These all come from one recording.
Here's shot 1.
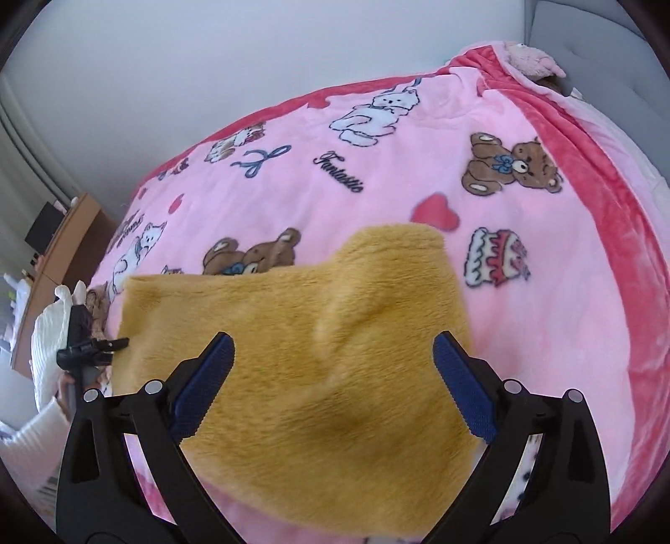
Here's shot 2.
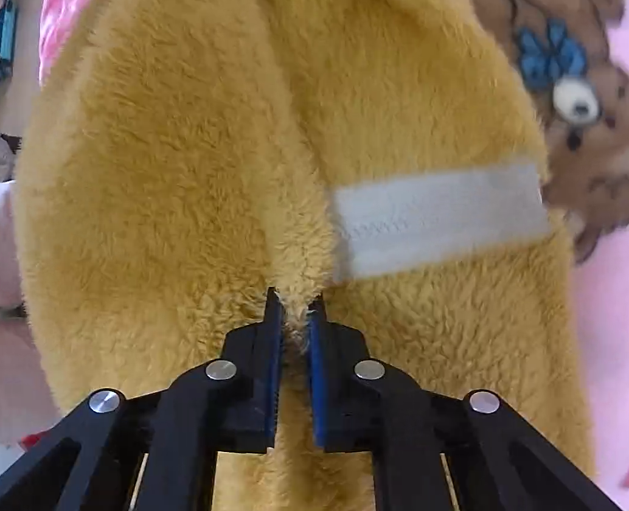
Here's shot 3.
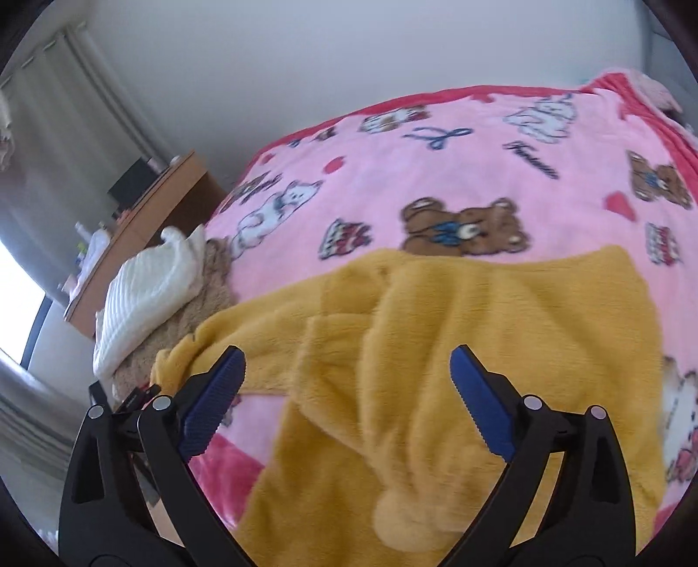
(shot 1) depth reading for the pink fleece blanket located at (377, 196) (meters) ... 0.42
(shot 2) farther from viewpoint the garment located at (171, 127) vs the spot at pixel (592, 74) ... spot at pixel (592, 74)
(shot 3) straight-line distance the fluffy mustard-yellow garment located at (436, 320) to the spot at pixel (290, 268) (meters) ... 0.36
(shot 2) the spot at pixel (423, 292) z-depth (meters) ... 0.12
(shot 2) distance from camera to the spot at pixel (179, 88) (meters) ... 0.11
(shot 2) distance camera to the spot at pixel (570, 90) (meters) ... 0.19
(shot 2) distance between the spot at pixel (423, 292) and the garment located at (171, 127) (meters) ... 0.10
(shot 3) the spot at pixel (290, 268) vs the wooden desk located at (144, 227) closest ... spot at pixel (290, 268)
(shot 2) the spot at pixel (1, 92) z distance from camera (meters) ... 1.57
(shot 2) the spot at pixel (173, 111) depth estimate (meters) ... 0.11
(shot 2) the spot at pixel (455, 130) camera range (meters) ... 0.12
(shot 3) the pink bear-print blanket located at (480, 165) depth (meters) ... 0.48
